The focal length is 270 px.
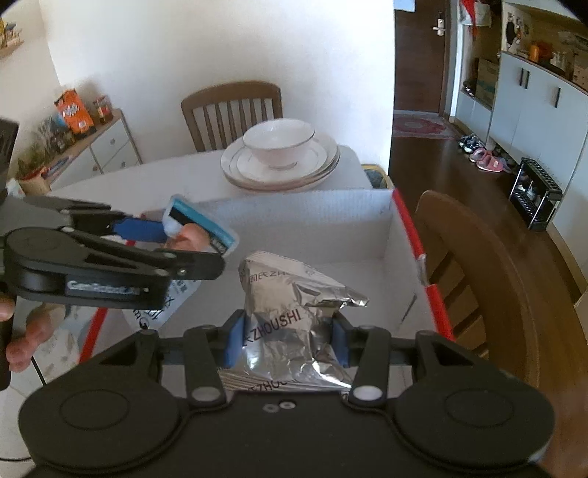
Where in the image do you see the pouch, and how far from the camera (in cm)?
[200,221], 19.6 cm

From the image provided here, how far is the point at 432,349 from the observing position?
0.075m

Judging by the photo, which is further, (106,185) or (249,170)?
(106,185)

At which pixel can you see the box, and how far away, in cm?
(312,210), 27.2 cm

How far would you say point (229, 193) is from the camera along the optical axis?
458 millimetres

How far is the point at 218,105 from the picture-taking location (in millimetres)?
1038

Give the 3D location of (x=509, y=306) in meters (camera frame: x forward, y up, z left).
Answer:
(0.233, -0.064, -0.252)

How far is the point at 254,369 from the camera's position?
0.398 feet

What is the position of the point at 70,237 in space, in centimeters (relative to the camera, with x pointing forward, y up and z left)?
(10.9, 0.7, 11.4)

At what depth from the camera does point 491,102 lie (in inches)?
61.08

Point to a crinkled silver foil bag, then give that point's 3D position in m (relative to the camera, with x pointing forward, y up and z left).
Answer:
[290,294], at (0.131, -0.021, -0.001)

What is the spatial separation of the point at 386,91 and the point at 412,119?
1671 mm

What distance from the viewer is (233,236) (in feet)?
0.620

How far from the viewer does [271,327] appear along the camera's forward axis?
12.4 centimetres

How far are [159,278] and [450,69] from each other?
3.060m

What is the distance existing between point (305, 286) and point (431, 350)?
0.230ft

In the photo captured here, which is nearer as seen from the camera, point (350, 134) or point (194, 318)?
point (194, 318)

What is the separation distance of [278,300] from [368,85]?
3.823 ft

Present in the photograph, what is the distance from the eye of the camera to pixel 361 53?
0.867 meters

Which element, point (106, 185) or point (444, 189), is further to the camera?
point (444, 189)
